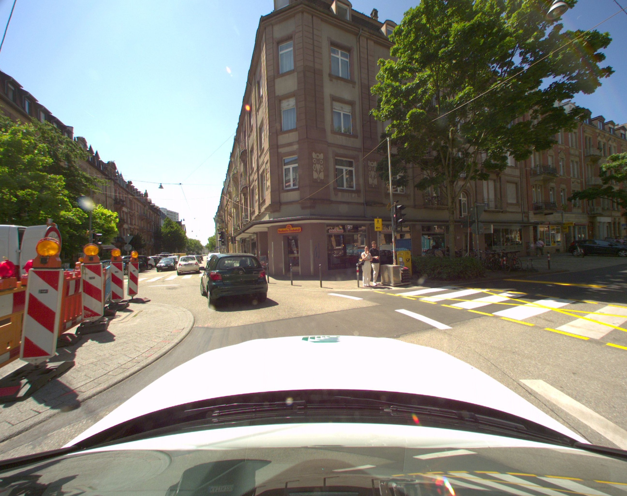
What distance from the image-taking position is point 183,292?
9388 millimetres

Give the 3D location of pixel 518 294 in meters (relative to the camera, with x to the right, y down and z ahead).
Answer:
(5.87, 1.40, 6.88)

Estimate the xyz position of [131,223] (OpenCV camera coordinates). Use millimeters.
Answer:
(-43640, -5229, 54974)

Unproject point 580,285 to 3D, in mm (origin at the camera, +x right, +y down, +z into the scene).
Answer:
(8908, 1288, 7960)

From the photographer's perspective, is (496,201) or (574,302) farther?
(496,201)

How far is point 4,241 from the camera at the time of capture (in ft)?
23.6

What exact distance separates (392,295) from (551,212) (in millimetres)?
27053

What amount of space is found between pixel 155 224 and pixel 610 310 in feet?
318

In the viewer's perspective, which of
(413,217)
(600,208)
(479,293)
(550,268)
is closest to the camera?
(479,293)

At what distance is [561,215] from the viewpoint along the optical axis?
85.5 ft

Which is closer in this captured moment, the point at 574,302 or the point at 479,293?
the point at 574,302

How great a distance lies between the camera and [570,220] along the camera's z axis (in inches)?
1065

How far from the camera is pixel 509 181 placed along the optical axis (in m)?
22.5

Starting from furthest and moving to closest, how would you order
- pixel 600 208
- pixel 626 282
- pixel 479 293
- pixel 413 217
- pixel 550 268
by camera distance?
pixel 600 208 > pixel 413 217 > pixel 550 268 > pixel 626 282 > pixel 479 293

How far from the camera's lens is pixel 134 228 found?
186 ft

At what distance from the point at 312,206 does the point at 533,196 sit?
25.2m

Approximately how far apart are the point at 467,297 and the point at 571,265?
41.8 ft

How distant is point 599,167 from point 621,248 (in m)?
6.98

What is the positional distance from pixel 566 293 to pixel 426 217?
11667 mm

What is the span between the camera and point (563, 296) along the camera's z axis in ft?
21.3

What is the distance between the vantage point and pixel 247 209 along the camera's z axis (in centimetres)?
2492

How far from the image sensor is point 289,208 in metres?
14.3

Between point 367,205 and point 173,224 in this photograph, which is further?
point 173,224
